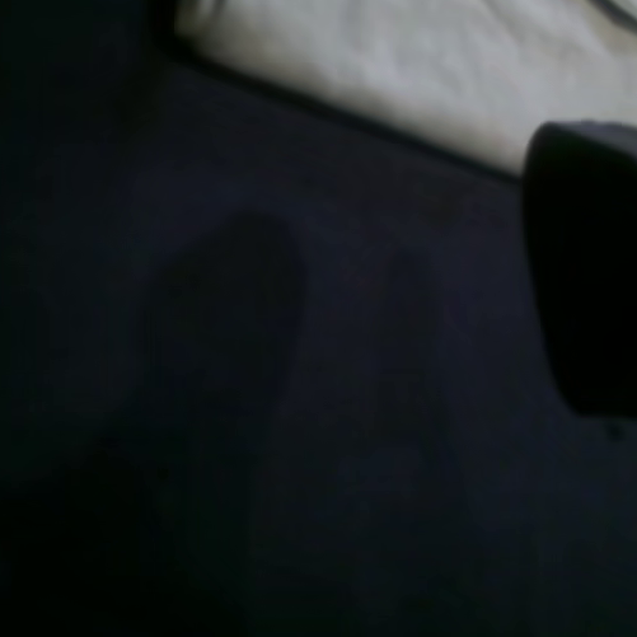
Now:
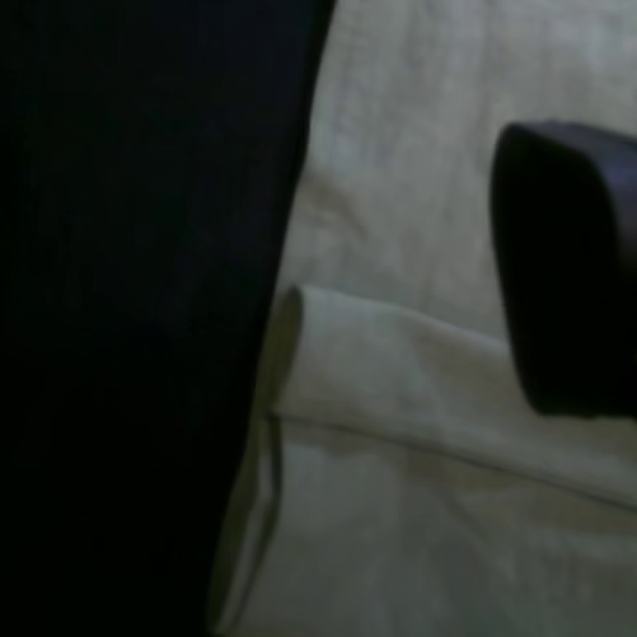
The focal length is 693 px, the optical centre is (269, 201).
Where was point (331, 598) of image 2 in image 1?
out of view
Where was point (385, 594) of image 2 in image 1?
out of view
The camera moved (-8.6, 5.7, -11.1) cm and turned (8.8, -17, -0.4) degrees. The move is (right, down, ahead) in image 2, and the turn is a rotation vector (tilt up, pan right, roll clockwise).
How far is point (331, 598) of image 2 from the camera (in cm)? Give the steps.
Same point in image 1: out of view, so can't triangulate
Depth by eye: about 19.7 cm
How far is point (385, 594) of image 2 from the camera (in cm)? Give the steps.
Same point in image 1: out of view, so can't triangulate
Depth by eye: about 20.0 cm
